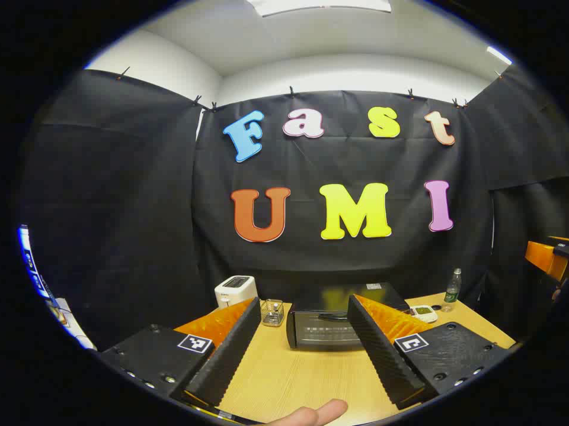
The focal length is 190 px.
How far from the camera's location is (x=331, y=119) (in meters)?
0.923

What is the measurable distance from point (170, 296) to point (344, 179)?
108.3 cm

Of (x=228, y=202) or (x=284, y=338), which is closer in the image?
(x=284, y=338)

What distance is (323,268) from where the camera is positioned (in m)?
0.797

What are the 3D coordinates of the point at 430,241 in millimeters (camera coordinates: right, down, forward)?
(696, 154, 703)

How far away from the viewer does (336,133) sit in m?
0.907

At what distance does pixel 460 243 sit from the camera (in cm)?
64.7

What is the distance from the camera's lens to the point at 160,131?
2.517ft

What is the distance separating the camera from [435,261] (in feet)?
2.257

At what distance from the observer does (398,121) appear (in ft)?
2.699

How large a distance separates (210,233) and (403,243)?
0.955m

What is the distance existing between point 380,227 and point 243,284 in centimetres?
65.7

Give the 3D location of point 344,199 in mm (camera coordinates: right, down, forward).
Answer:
(279, -75, 849)

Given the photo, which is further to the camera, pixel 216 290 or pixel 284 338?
pixel 216 290

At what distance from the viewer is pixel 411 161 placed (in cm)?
78.0

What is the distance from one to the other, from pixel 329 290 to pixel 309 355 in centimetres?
25.5

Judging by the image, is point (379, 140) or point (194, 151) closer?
point (379, 140)
